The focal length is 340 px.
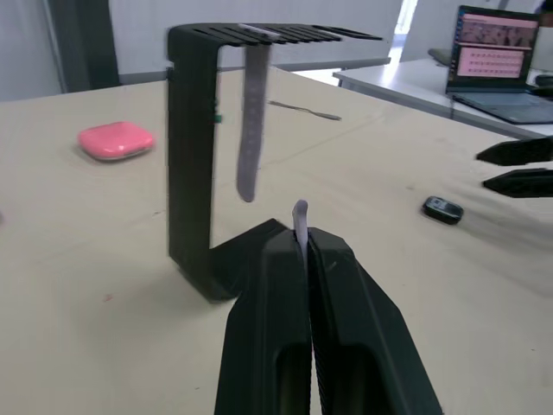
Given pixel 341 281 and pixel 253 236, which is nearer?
pixel 341 281

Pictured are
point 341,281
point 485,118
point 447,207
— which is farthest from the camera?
point 485,118

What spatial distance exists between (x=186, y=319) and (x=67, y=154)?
0.966 ft

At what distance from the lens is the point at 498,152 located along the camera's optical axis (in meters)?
0.37

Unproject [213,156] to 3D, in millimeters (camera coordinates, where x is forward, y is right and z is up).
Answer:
(172, -30, 26)

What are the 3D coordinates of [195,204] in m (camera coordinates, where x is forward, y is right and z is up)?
(0.192, -0.043, 0.002)

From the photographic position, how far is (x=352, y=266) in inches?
2.85

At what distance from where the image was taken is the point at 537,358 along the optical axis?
0.741 ft

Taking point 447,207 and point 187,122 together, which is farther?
point 447,207

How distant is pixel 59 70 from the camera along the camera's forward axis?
30.35 inches

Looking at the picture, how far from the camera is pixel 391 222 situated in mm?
348

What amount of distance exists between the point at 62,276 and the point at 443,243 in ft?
1.08

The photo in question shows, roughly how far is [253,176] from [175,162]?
0.06 m

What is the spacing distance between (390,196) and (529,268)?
0.15 metres

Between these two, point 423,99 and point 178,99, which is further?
point 423,99

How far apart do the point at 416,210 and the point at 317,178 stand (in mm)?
120

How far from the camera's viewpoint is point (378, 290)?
6.9 centimetres

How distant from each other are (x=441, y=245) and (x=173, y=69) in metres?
0.29

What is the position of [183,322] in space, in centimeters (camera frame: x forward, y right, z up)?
(22.3, -5.9, -7.6)

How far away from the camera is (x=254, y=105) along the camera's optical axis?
0.637 ft

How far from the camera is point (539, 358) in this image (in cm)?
22.6

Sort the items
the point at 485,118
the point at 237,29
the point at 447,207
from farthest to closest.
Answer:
1. the point at 485,118
2. the point at 447,207
3. the point at 237,29

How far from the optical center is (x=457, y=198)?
40.5 centimetres
